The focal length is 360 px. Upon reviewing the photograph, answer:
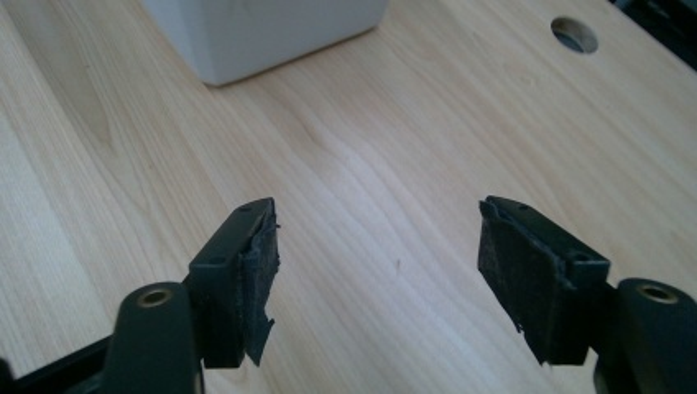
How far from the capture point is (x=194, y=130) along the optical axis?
0.225 metres

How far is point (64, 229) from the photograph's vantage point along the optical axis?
187mm

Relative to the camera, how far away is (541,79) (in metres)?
0.309

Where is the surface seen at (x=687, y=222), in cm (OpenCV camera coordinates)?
(26.1, 2.0, 27.2)

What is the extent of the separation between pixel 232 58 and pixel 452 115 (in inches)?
6.36

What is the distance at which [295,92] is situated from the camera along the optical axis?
25.2 cm

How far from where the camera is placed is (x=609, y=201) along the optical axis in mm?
267

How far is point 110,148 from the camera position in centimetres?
20.9

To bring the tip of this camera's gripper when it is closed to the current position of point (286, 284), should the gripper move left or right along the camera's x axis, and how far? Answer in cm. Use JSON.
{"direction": "left", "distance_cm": 4.2}

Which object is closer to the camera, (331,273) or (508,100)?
(331,273)

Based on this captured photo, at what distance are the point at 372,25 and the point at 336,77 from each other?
0.058 meters

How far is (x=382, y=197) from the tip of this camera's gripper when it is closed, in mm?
119

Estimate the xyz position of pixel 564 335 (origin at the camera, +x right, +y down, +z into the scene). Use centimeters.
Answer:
(4.3, 2.7, 7.0)

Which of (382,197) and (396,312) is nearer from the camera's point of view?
(396,312)

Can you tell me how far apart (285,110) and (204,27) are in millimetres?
71

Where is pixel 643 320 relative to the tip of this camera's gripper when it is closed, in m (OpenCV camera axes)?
(0.038, 0.013, -0.056)

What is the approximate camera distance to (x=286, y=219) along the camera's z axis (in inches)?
8.33

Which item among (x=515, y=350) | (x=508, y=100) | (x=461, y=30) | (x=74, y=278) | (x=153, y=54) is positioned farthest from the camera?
(x=461, y=30)

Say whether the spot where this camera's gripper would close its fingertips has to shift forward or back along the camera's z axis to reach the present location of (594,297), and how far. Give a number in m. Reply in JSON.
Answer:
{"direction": "back", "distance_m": 0.046}

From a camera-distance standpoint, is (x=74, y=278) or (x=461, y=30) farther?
(x=461, y=30)

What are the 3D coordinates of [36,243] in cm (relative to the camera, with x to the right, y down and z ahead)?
(-15.9, 2.4, 18.1)

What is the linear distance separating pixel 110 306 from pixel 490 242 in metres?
0.181

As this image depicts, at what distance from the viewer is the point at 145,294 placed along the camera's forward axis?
0.064 metres

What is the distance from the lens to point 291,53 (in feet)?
0.823

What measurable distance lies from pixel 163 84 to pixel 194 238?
0.110m

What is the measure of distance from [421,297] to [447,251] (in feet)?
0.114

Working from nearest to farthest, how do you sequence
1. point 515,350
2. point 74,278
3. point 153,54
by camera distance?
point 74,278
point 515,350
point 153,54
